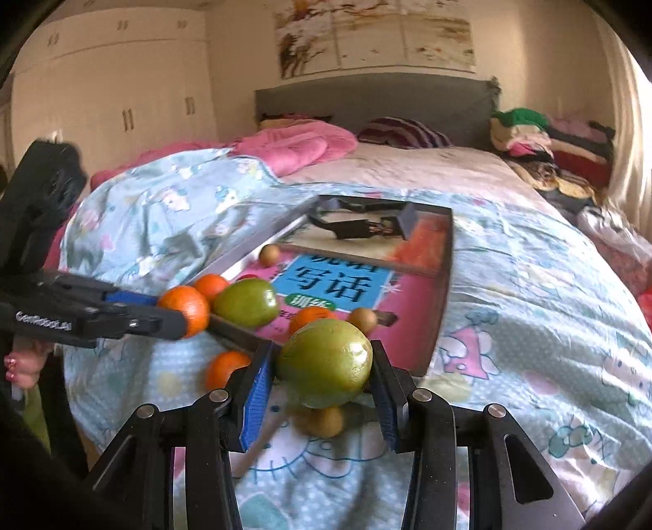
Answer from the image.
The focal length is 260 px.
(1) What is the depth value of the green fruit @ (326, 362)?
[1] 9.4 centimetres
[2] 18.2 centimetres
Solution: 1
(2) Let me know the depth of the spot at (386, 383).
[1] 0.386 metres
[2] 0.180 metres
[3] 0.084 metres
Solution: 3
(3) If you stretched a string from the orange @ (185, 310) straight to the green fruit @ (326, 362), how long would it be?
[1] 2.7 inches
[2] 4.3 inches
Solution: 2
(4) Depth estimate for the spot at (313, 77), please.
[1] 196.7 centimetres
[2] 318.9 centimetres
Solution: 1
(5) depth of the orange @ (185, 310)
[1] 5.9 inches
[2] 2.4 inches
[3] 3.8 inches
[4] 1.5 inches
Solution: 1
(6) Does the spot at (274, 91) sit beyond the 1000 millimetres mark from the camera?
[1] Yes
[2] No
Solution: 1
